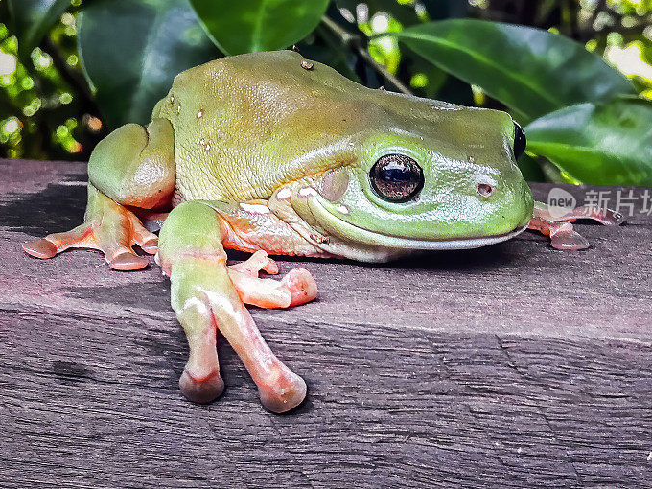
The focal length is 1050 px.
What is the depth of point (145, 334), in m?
0.143
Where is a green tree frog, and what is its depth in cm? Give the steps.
Location: (296, 195)
Opposite edges: (28, 243), (613, 214)
Span in pixels = √((613 − 28)² + (243 − 214)²) = 586 px
Physical span ≈ 9.0 cm
Distance from the camera = focal length × physical span / span in pixels = 1050 × 9.0 / 586 = 16.1 cm
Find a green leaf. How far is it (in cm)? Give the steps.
Location: (516, 63)
Opposite edges: (391, 33), (633, 92)
Span in pixels = √((633 − 391)² + (92 − 33)²) = 249 px
Physical span ≈ 5.1 cm
Distance from the camera = focal length × physical span / span in pixels = 1050 × 5.1 / 249 = 21.5 cm
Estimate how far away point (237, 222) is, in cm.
16.2
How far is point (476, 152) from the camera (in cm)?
15.4
